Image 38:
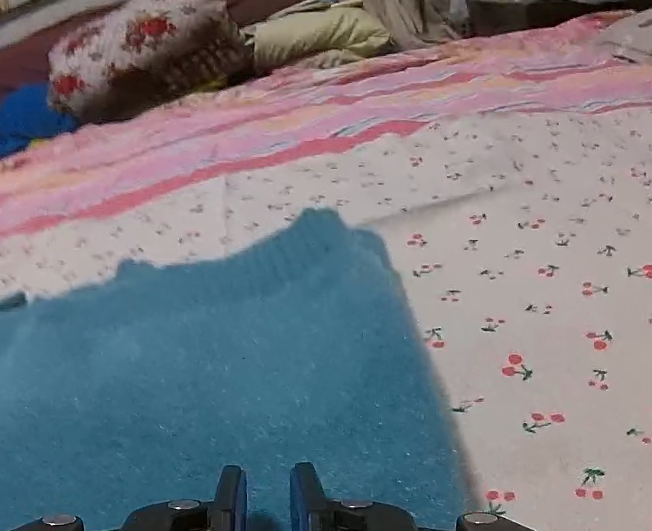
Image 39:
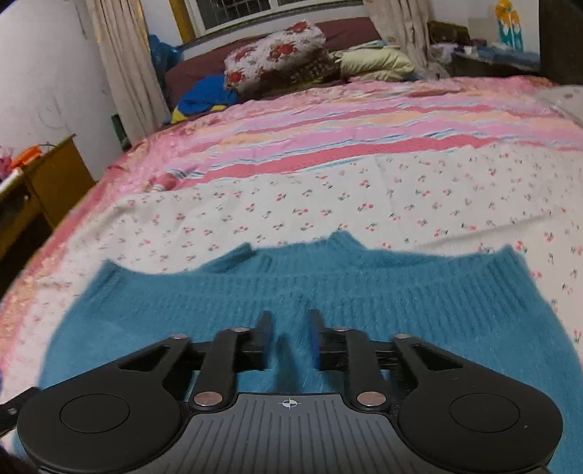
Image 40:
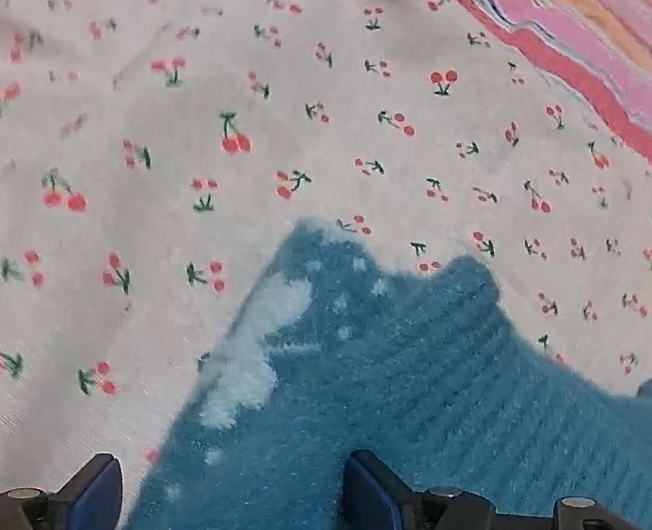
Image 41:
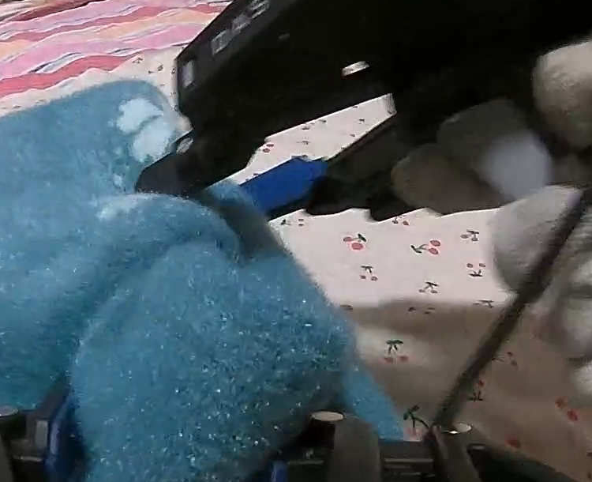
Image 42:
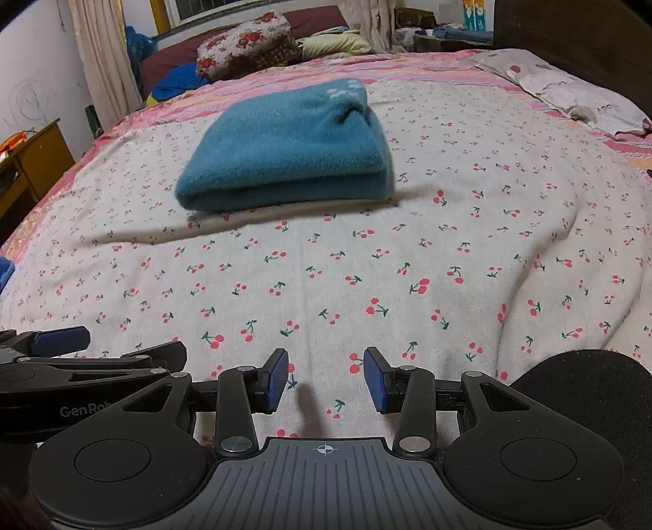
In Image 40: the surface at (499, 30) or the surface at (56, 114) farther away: the surface at (499, 30)
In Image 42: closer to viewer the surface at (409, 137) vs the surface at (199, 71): the surface at (409, 137)
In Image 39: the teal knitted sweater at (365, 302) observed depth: 6.8 in
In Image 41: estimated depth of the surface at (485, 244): 13.3 in
